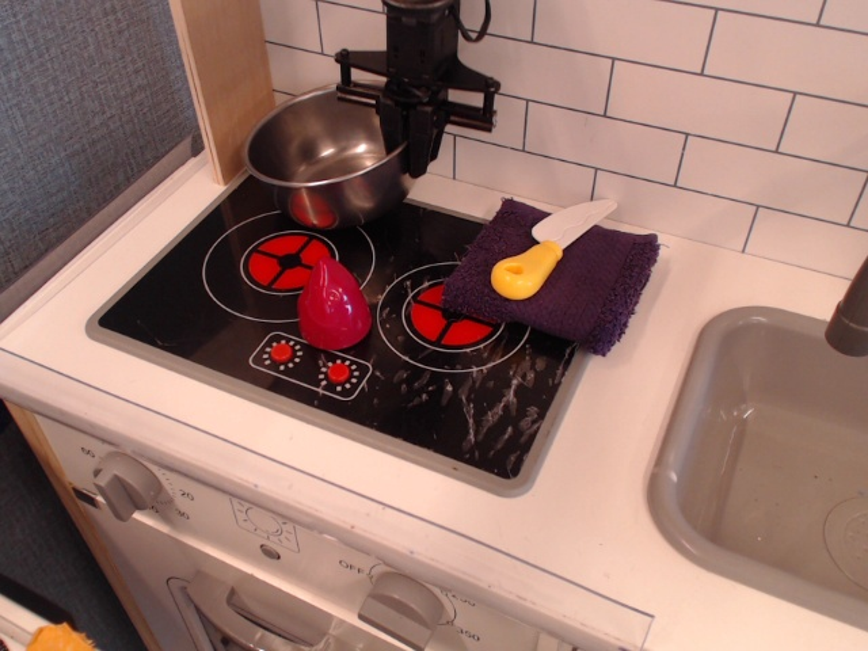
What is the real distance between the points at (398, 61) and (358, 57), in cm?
3.3
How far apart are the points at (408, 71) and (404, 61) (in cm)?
0.6
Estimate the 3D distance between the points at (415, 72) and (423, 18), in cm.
3.3
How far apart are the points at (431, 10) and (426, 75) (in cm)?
4.0
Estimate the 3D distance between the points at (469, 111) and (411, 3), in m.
0.072
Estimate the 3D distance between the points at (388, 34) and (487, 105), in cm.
6.9
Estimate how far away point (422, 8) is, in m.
0.441
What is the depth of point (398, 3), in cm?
44.5
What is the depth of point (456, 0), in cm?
47.9
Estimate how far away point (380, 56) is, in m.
0.496
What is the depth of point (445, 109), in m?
0.492
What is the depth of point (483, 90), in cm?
47.3
